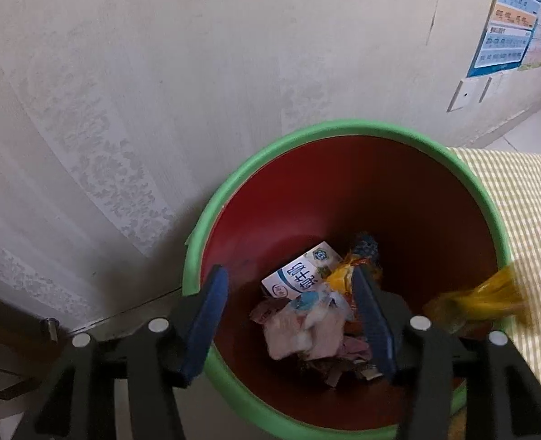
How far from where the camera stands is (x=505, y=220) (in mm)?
204

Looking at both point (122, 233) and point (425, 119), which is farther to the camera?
point (425, 119)

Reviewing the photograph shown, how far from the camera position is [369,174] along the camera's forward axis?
0.844 feet

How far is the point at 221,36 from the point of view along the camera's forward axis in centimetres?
21.9

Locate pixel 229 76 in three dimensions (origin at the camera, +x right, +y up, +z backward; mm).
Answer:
(-45, 147, -260)

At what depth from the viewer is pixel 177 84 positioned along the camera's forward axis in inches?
9.51

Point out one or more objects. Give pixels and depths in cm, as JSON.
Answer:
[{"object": "yellow wrapper", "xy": [482, 301], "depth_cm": 11.4}, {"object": "crumpled pink paper", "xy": [306, 331], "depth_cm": 26.5}, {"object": "milk carton", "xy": [297, 278], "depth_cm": 35.4}]

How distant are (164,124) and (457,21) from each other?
19.12 inches

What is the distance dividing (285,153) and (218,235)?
8.9 cm

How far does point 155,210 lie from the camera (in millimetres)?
368

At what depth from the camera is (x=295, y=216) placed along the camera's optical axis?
308mm

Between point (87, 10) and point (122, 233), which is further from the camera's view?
point (122, 233)

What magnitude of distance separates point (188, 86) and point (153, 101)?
0.038 meters

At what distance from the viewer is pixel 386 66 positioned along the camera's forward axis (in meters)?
0.336

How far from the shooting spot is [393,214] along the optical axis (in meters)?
0.283

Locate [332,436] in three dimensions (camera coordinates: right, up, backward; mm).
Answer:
(30, -118, -115)

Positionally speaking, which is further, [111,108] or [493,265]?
[111,108]

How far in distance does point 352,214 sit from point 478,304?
21.7 centimetres
